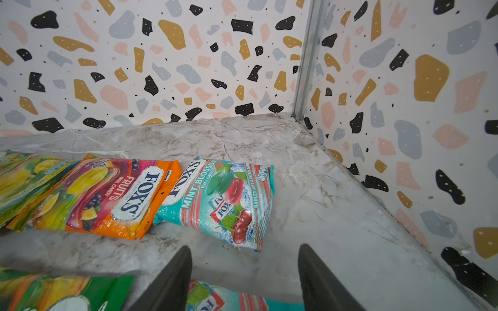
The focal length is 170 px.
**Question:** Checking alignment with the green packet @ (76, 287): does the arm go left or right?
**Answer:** left

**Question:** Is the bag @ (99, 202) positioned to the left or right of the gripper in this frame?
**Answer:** left

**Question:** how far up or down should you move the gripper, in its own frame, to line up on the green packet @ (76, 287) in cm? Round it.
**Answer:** down: 9

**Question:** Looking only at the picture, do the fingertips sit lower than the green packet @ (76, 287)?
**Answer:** no

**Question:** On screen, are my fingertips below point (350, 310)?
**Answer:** no

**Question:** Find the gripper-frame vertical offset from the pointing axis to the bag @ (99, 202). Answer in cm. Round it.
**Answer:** down: 6

